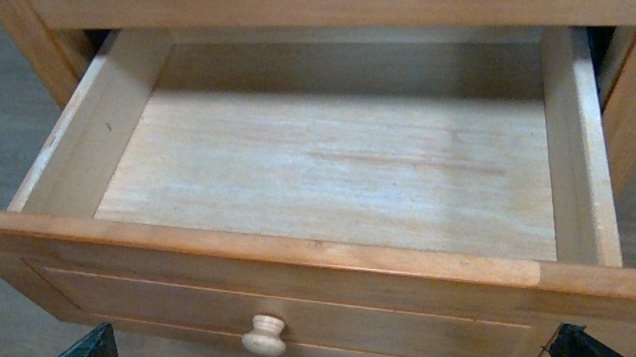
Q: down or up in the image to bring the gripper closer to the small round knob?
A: Down
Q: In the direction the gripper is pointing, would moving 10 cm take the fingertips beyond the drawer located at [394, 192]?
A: No
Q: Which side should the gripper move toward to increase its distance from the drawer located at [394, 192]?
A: Left
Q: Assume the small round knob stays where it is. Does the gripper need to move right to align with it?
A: No
